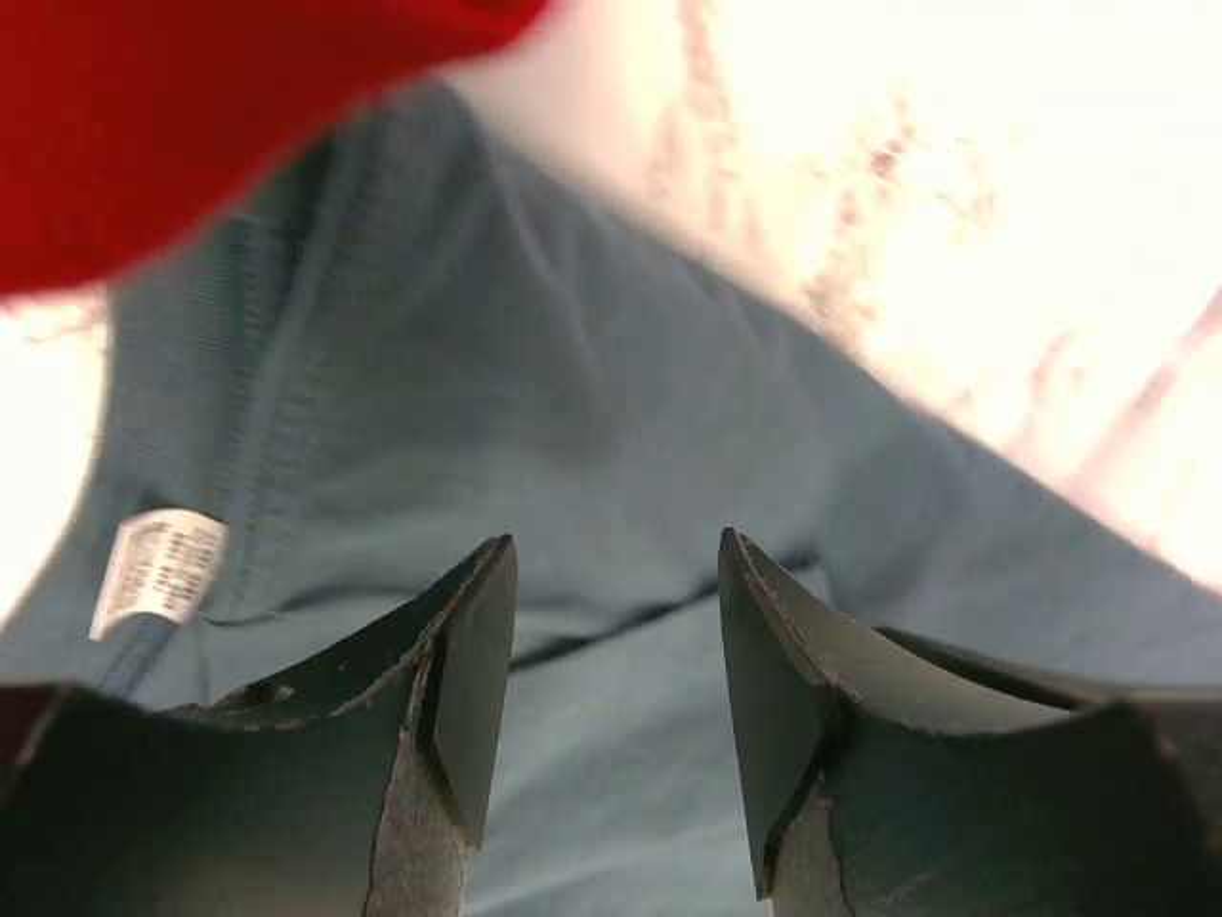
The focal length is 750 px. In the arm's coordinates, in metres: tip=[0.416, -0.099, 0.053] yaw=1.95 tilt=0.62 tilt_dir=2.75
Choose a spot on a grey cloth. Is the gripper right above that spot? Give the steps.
Grey cloth: at (417, 354)
Spot straight below the gripper: (552, 486)
Offset right in the picture ≈ -0.026 m
Offset up in the picture ≈ 0.036 m
Picture right, in the arm's axes = (cos(yaw), sin(yaw)) = (cos(1.95), sin(1.95)) = (-0.370, 0.929)
Picture up, in the arm's axes = (-sin(yaw), cos(yaw)) = (-0.929, -0.370)
Move = offset right × picture right + offset up × picture up = -0.026 × (-0.370, 0.929) + 0.036 × (-0.929, -0.370) = (-0.024, -0.037) m
New position = tip + move = (0.416, -0.099) + (-0.024, -0.037) = (0.392, -0.136) m
Length of the move = √((-0.024)² + (-0.037)²) = 0.044 m
Lined up (within 0.02 m)? 0.044 ≥ 0.02, so no
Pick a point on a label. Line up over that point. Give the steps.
Label: at (163, 568)
Spot straight below the gripper: (552, 486)
Offset right in the picture ≈ -0.082 m
Offset up in the picture ≈ -0.003 m
Picture right, in the arm's axes = (cos(yaw), sin(yaw)) = (cos(1.95), sin(1.95)) = (-0.370, 0.929)
Picture up, in the arm's axes = (-sin(yaw), cos(yaw)) = (-0.929, -0.370)
Move = offset right × picture right + offset up × picture up = -0.082 × (-0.370, 0.929) + (-0.003) × (-0.929, -0.370) = (0.033, -0.075) m
New position = tip + move = (0.416, -0.099) + (0.033, -0.075) = (0.449, -0.174) m
Length of the move = √(0.033² + (-0.075)²) = 0.082 m
Lined up before the move (within 0.02 m)? 0.082 ≥ 0.02, so no
